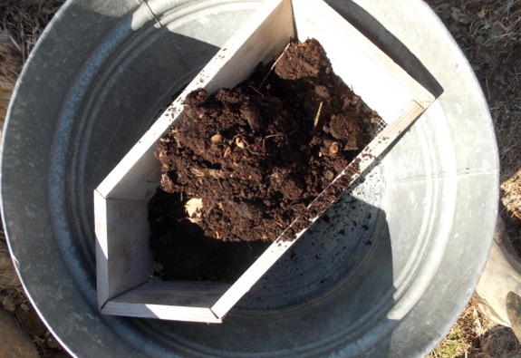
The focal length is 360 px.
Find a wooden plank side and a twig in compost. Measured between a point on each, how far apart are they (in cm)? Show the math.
Wooden plank side: pixel (313, 206), depth ≈ 39.9 cm
Twig in compost: pixel (274, 65), depth ≈ 44.9 cm
Difference across the image ≈ 17.5 cm
Depth difference = 44.9 - 39.9 = 5.0 cm
Distance = √(difference across the image² + depth difference²) = √(17.5² + 5.0²) = 18.2 cm
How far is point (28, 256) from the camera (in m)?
0.386
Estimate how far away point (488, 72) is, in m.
0.559
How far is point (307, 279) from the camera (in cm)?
51.9
